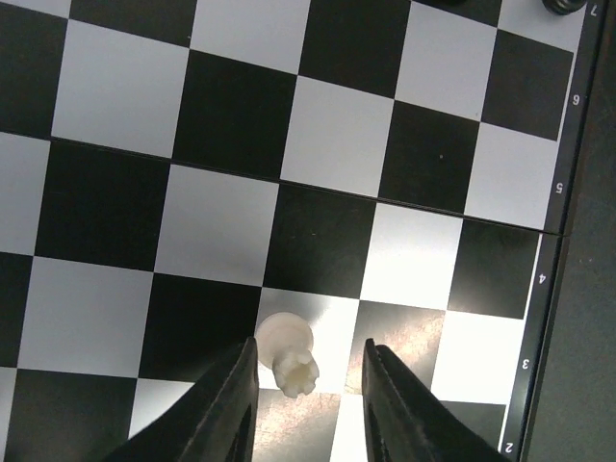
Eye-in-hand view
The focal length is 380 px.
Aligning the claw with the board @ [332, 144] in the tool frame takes 1 cm to the right and 5 cm up.
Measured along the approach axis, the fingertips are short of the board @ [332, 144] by 4 cm.
